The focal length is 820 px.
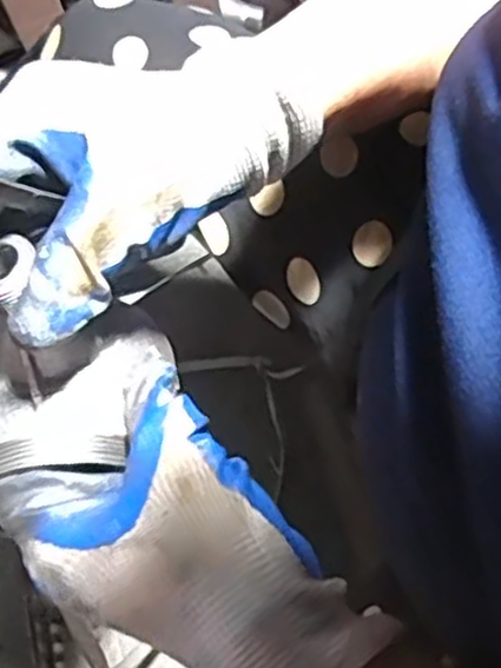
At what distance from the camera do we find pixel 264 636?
25.2 centimetres

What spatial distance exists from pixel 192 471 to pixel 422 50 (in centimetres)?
19.3

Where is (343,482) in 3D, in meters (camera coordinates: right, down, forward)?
(0.090, 0.138, 0.795)

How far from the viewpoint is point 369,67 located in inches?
12.61

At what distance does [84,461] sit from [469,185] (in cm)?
16.4

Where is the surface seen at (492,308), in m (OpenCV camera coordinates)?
(0.076, -0.009, 0.255)

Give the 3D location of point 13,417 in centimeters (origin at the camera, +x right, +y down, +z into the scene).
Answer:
(-8.4, 2.9, 30.5)

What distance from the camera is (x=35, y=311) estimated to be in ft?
0.88

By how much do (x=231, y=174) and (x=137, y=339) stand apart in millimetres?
81

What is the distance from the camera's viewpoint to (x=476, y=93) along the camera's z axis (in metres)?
0.27

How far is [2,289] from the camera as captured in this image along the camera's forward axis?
27.2 cm

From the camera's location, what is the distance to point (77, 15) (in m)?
0.54

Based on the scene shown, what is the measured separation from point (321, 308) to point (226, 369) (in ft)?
1.19

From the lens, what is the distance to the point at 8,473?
11.59 inches

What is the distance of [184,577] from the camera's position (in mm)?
259

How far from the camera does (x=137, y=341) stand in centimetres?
32.9
